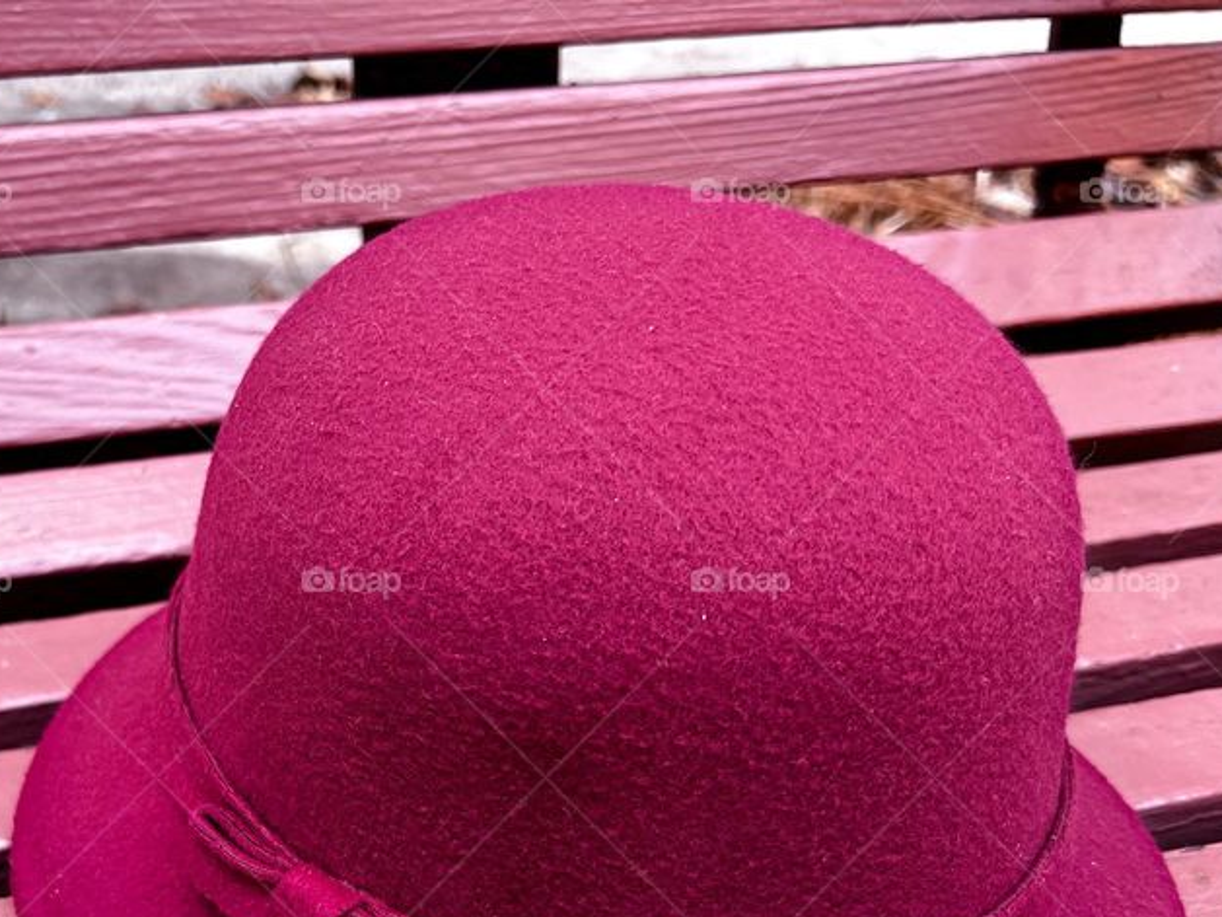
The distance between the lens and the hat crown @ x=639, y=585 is 0.470 metres.
